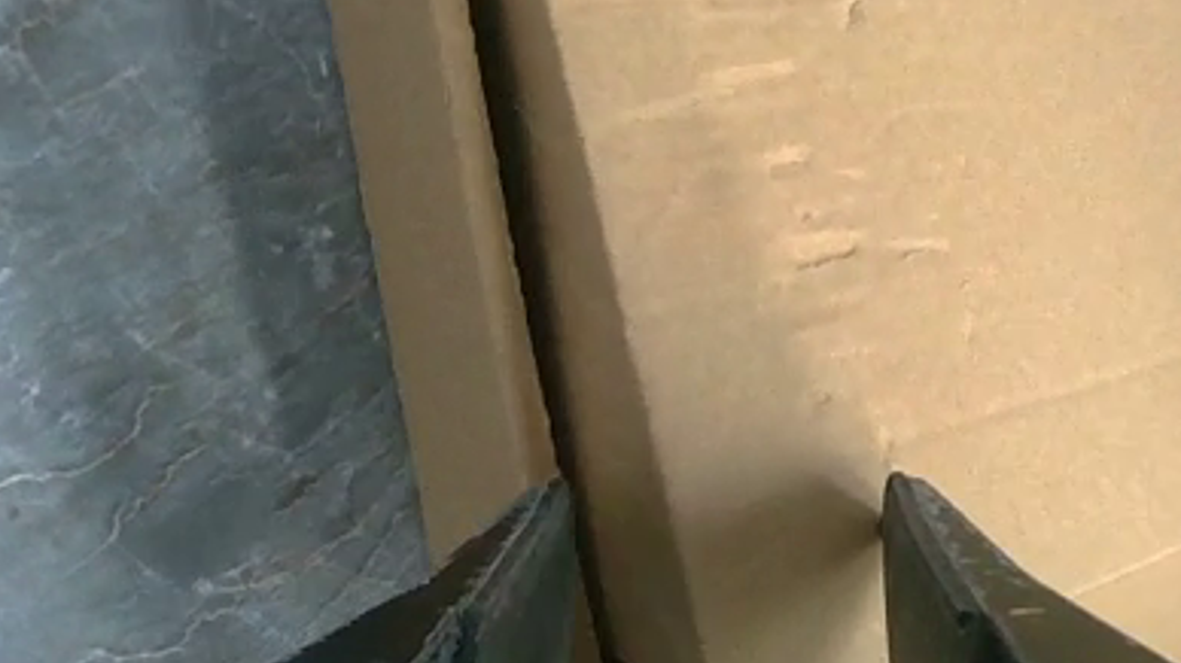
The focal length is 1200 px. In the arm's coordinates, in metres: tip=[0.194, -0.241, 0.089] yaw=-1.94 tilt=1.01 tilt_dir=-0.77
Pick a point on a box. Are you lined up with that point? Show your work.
Box: at (1048, 95)
Going straight down, the gripper lands at: (725, 506)
Gap right in the picture ≈ 0.059 m
Gap up in the picture ≈ 0.059 m
Picture right, in the arm's axes = (cos(yaw), sin(yaw)) = (cos(-1.94), sin(-1.94)) = (-0.361, -0.933)
Picture up, in the arm's axes = (-sin(yaw), cos(yaw)) = (0.933, -0.361)
Move = gap right × picture right + gap up × picture up = 0.059 × (-0.361, -0.933) + 0.059 × (0.933, -0.361) = (0.034, -0.076) m
Goal = tip + move = (0.194, -0.241) + (0.034, -0.076) = (0.228, -0.317) m
Length of the move = √(0.034² + (-0.076)²) = 0.083 m
Lined up (within 0.02 m)? 0.083 ≥ 0.02, so no
